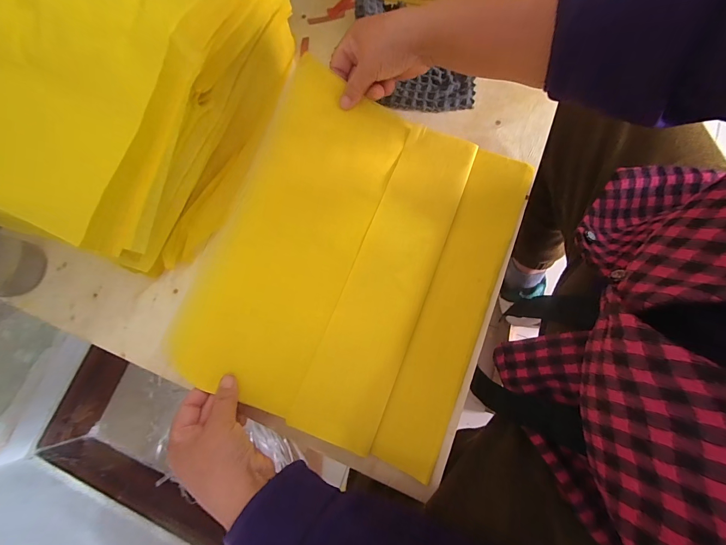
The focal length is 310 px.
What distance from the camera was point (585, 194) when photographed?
41.2cm

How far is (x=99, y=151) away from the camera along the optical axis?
0.865 ft

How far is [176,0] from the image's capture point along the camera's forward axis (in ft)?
0.887

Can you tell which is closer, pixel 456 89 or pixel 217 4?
pixel 217 4

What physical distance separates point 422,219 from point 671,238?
0.200 metres

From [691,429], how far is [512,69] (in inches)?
12.05

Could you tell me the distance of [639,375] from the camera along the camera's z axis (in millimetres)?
175

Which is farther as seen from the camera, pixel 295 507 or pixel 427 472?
pixel 427 472

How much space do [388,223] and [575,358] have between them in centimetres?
21.7

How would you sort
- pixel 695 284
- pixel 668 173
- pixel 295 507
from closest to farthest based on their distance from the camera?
pixel 695 284 < pixel 295 507 < pixel 668 173

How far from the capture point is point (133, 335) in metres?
0.361

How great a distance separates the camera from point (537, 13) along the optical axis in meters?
0.249

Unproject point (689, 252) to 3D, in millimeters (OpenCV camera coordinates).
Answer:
(203, -13, 190)

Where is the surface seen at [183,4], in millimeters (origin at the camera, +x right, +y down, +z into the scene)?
(-157, -235, 268)

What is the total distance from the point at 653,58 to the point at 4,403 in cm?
104.1

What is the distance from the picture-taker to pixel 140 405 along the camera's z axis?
0.770m

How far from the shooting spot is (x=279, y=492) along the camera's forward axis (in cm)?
24.0

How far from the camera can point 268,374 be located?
315 millimetres

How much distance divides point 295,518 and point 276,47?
1.642ft

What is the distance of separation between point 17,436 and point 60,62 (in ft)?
2.436

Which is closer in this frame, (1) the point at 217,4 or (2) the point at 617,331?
(2) the point at 617,331

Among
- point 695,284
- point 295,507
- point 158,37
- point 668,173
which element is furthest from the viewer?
point 668,173

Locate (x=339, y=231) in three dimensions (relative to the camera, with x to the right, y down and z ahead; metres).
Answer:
(-0.026, -0.047, 0.346)
